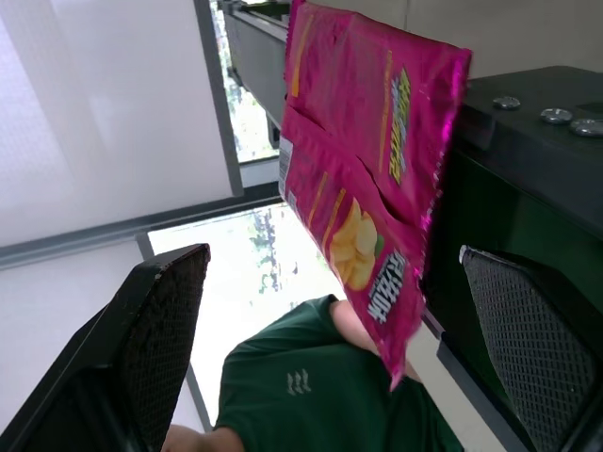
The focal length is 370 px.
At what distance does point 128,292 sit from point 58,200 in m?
0.92

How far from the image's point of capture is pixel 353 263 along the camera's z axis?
172 mm

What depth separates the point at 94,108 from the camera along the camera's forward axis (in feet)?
2.44

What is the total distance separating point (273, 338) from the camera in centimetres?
86.5

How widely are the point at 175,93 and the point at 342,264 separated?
2.320ft

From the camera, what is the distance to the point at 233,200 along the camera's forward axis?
0.93 metres

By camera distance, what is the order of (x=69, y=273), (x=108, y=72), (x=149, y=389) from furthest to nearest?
(x=69, y=273), (x=108, y=72), (x=149, y=389)

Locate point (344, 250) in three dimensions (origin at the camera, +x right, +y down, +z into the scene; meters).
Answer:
(0.020, 0.011, 0.179)

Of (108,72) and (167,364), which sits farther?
(108,72)

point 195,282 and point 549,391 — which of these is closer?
point 549,391

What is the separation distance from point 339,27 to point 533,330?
0.13 m

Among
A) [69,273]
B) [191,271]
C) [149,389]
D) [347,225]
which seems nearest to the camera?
[149,389]

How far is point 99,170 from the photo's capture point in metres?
0.81

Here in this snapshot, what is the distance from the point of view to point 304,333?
86.6cm

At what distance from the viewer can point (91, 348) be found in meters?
0.06

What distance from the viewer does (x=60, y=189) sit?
0.81 meters

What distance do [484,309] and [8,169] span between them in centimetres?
95.6

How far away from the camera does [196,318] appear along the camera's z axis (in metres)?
0.09

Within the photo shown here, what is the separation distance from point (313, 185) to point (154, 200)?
2.526 feet

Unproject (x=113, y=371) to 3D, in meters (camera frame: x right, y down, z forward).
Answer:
(-0.029, 0.022, 0.056)

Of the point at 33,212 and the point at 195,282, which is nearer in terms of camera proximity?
the point at 195,282

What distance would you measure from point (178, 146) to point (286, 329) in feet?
1.59

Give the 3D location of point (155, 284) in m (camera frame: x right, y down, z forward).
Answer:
(-0.028, 0.011, 0.071)
